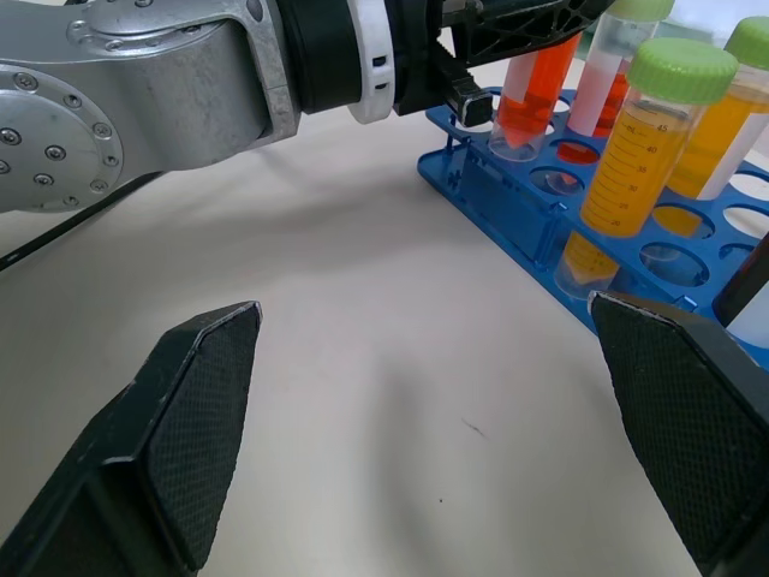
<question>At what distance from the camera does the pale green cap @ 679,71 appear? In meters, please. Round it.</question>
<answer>About 0.17 meters</answer>
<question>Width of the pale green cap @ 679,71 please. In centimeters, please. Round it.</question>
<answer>About 3 centimeters</answer>
